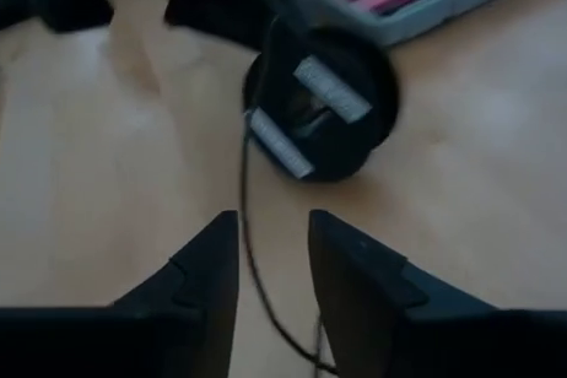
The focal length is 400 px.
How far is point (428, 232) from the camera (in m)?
0.17
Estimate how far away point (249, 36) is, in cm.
20.1
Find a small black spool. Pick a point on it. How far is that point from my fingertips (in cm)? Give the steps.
Where the fingertips would meet: at (272, 227), depth ≈ 10.9 cm
Small black spool: at (331, 136), depth ≈ 17.5 cm
Forward = object depth − fingertip depth = 17.5 − 10.9 = 6.6 cm
Right of the fingertips ≈ 3.2 cm
Down from the fingertips ≈ -2.8 cm
Total distance = √(forward² + right² + down²) = √(6.6² + 3.2² + (-2.8)²) = 7.9 cm
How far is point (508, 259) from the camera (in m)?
0.16
